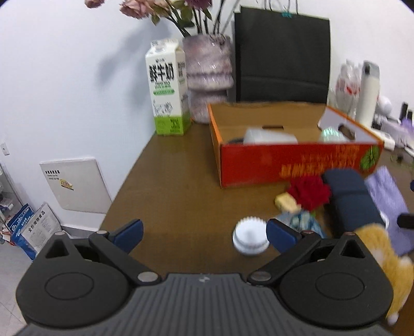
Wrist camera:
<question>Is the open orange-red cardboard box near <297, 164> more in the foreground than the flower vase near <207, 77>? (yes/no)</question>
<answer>yes</answer>
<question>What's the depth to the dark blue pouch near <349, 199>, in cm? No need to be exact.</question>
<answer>Maybe 20 cm.</answer>
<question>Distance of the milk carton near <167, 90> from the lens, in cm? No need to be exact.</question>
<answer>Roughly 40 cm from the viewpoint.</answer>
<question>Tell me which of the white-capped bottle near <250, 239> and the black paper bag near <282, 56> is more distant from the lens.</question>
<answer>the black paper bag</answer>
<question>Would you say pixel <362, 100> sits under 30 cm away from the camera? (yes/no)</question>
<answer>no</answer>
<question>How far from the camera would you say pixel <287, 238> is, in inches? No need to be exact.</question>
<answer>It's roughly 4 in from the lens.</answer>
